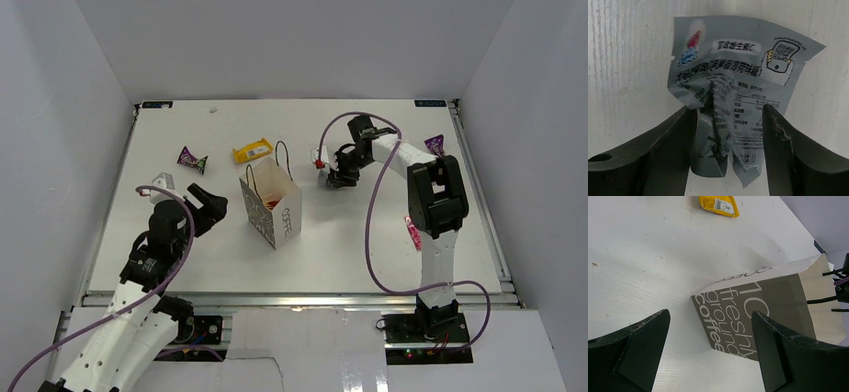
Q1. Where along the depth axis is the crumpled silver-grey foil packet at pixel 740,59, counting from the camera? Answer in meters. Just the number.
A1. 0.148

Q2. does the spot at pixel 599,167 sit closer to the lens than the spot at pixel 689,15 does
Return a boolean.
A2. true

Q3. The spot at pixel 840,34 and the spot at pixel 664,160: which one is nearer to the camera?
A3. spot at pixel 664,160

